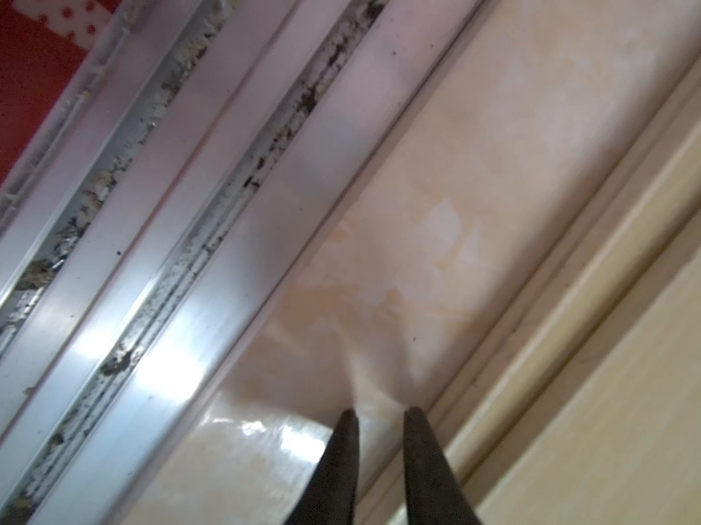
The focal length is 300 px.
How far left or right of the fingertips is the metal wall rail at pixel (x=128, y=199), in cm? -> 9.1 left
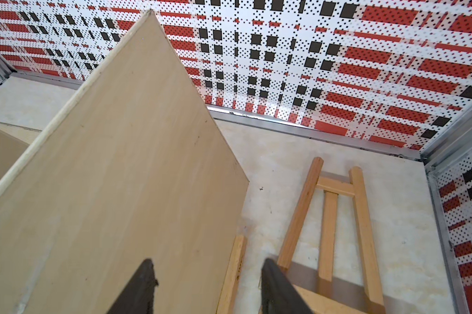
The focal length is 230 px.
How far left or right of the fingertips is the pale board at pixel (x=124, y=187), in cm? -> 6.8 left
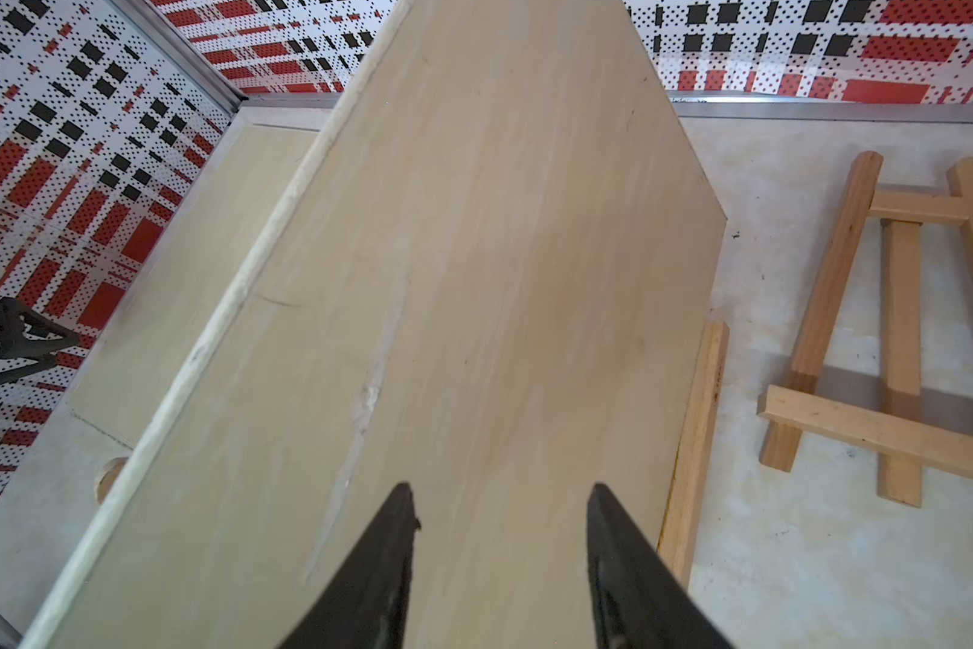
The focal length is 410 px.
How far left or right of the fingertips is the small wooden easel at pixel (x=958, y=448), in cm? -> 29.6 right
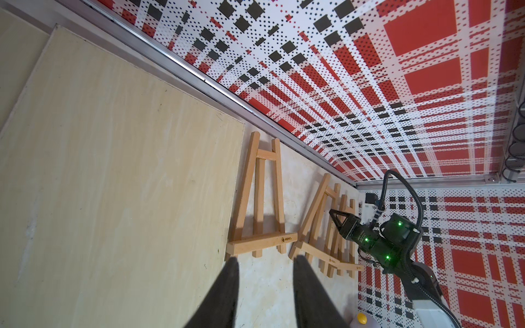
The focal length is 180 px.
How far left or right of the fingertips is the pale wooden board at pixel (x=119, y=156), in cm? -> 21.2 left
